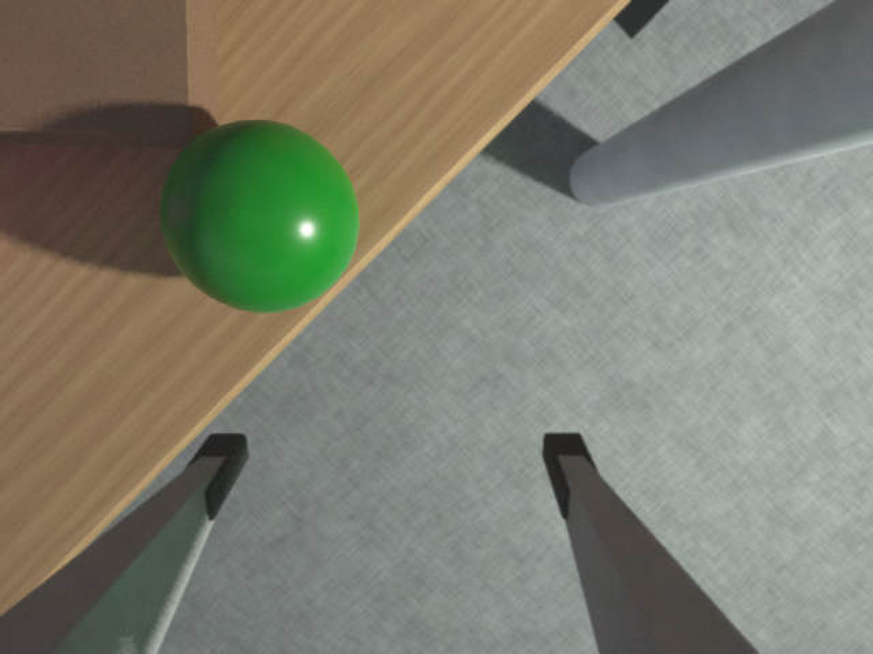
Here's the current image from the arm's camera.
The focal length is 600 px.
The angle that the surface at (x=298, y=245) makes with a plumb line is 54 deg.
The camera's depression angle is 83 deg.
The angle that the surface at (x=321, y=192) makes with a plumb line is 40 deg.
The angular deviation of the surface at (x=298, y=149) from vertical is 36 deg.
